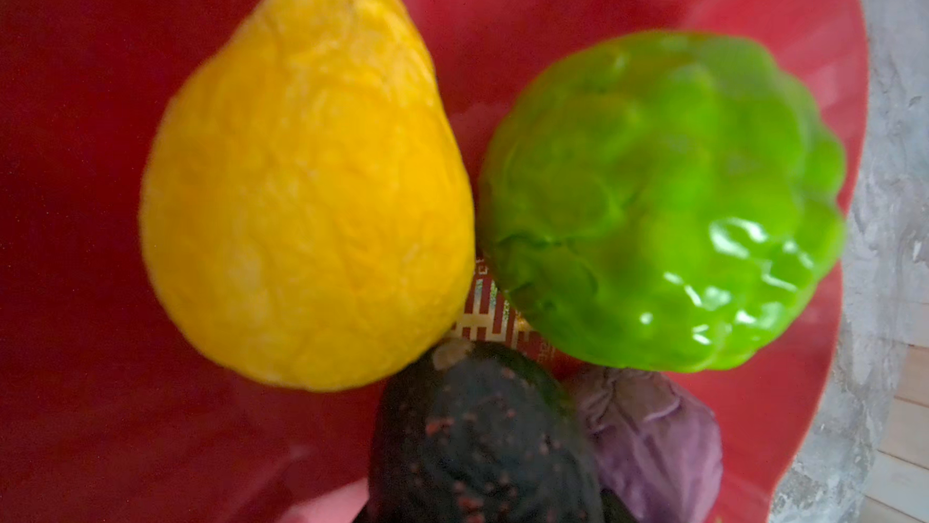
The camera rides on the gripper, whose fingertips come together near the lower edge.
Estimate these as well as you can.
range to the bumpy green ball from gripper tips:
78 millimetres.
